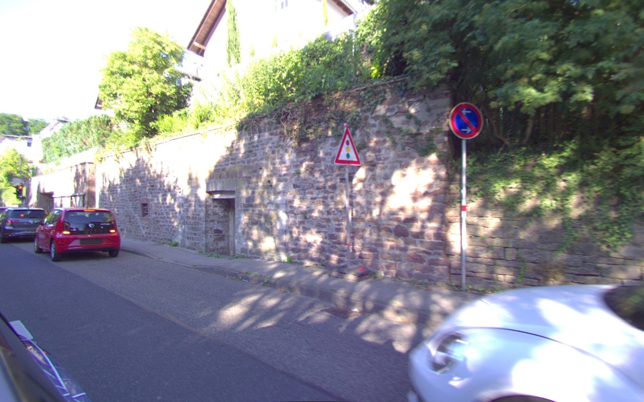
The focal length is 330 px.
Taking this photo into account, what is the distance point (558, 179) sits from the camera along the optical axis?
5.00 metres

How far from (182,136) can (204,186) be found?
2.03 meters

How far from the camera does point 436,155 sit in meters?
6.02

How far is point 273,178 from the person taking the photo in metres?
8.69

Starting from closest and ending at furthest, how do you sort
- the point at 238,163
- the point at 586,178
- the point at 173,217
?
the point at 586,178
the point at 238,163
the point at 173,217

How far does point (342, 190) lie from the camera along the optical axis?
24.0ft

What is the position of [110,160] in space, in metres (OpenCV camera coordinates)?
(-9.82, -1.83, 15.91)

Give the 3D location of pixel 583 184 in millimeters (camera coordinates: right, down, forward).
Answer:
(3845, -223, 4838)

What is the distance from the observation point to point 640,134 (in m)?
4.38

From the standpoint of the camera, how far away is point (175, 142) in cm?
1177

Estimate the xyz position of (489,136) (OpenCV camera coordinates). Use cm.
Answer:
(301, -108, 585)

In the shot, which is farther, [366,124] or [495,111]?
[366,124]

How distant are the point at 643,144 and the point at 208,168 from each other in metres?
9.94

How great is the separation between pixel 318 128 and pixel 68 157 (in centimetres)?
2671

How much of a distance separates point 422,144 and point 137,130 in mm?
11834

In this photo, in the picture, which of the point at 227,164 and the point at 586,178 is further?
the point at 227,164

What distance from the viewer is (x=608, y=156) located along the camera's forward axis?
479 cm

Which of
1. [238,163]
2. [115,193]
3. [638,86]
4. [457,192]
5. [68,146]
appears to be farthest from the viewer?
[68,146]

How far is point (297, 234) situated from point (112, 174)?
39.8ft

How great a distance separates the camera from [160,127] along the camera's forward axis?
539 inches

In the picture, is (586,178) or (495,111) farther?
(495,111)

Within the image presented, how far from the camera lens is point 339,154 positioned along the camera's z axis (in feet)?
21.1

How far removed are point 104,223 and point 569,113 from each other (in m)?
11.3
